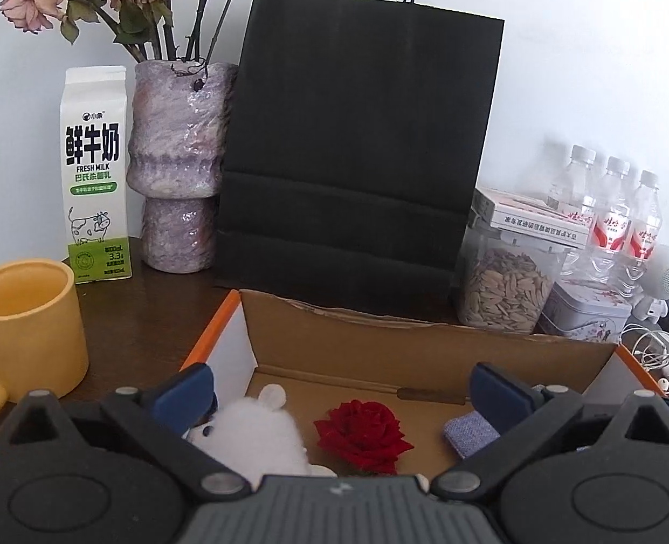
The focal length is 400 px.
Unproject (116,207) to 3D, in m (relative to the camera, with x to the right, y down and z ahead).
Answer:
(-0.232, -0.067, 0.380)

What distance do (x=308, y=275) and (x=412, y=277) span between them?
0.360 ft

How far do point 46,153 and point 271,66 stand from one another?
0.435 metres

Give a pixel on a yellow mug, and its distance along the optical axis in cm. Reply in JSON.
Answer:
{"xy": [21, 322], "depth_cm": 19.9}

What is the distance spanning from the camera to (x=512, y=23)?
1.310 feet

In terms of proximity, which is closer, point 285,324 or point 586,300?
point 285,324

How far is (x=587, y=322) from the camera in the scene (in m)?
0.396

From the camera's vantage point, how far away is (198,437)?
18.3cm

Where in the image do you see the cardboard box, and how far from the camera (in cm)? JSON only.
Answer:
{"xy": [431, 343], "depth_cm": 29.2}

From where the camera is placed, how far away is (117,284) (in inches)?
15.87

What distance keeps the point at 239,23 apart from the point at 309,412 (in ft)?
1.447

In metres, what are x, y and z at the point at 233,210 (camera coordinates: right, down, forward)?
(-0.106, -0.064, 0.412)

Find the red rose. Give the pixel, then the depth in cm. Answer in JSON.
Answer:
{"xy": [364, 429], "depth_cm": 22.8}

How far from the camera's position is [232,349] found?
26.3cm

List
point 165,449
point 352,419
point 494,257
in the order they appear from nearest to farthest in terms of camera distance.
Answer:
point 165,449
point 352,419
point 494,257

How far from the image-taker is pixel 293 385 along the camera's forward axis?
30.3 centimetres

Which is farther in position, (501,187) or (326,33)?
(501,187)

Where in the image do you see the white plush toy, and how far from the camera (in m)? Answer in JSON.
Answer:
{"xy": [259, 432], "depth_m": 0.180}

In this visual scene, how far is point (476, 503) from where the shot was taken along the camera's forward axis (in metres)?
0.055

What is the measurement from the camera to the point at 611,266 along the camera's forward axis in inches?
18.05

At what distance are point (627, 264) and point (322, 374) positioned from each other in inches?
17.75
